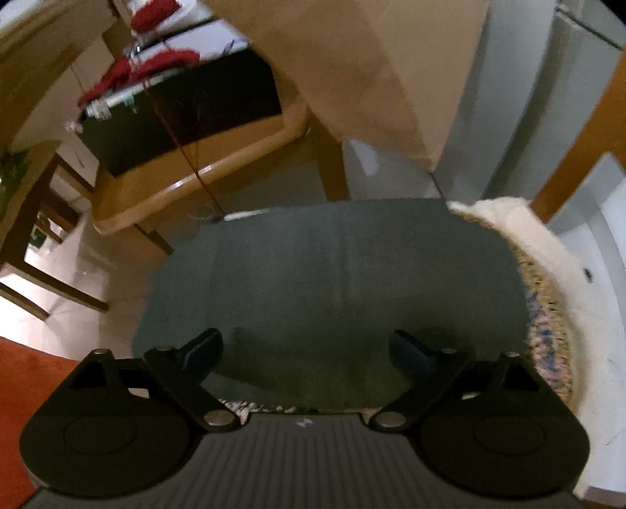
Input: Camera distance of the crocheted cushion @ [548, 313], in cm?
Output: about 18.8 centimetres
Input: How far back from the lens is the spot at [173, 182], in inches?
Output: about 13.8 inches
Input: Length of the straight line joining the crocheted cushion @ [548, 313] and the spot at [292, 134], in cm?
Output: about 36.3 centimetres
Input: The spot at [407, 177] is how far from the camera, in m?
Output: about 0.776 metres
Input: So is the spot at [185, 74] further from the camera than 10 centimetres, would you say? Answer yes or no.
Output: yes
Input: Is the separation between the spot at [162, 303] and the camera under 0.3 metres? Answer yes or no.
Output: yes
